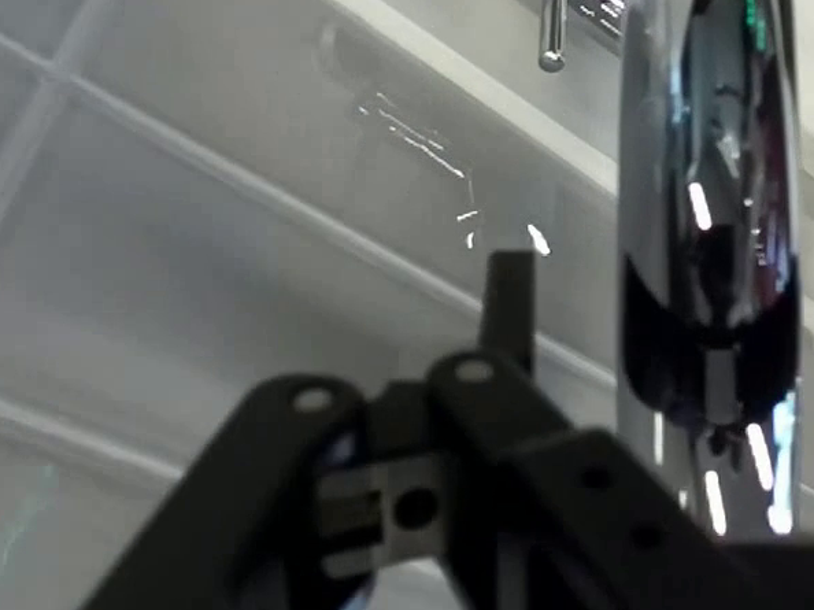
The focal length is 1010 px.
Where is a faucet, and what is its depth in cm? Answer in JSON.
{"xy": [711, 118], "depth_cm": 15.1}
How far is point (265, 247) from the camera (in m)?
0.33
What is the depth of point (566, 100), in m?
0.46
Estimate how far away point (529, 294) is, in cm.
14.5
